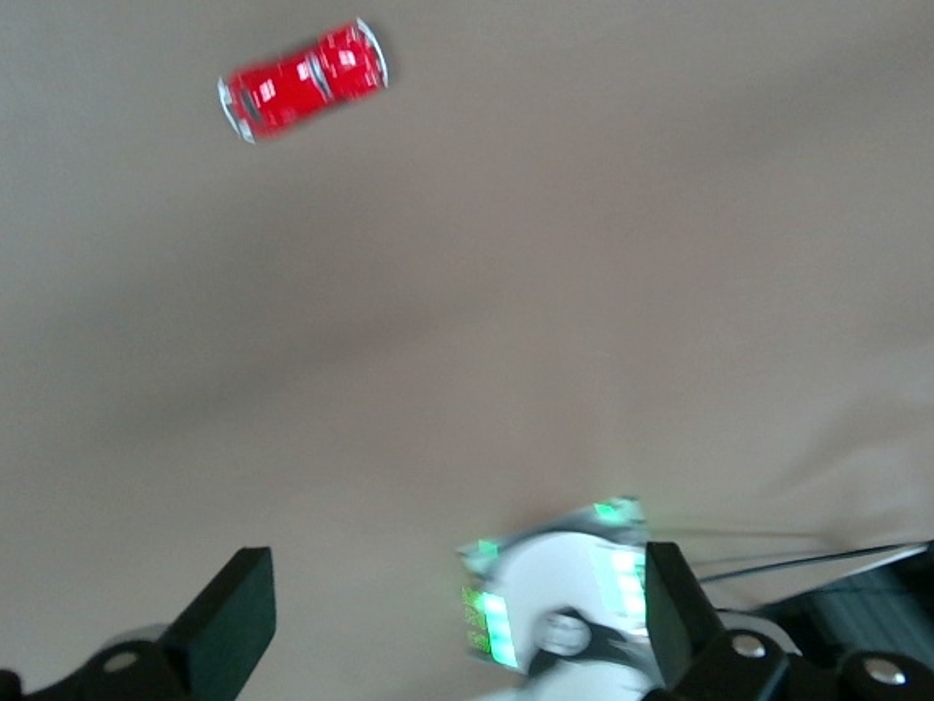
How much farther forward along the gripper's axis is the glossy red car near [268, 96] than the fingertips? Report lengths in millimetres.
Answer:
roughly 288mm
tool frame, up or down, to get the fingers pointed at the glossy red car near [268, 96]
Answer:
up
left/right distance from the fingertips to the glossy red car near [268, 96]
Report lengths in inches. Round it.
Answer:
left by 6in
